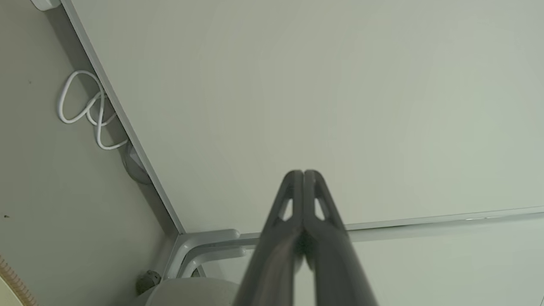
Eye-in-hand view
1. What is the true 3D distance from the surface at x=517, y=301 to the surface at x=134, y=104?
Roughly 54 in.
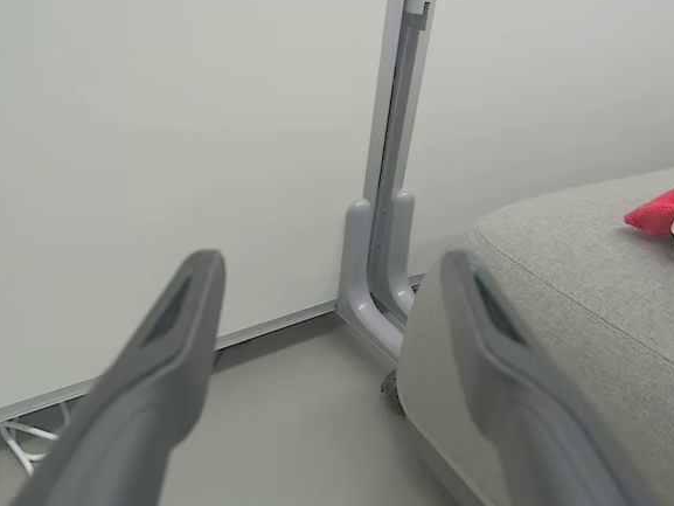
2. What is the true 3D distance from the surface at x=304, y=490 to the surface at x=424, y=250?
Roughly 17 in.
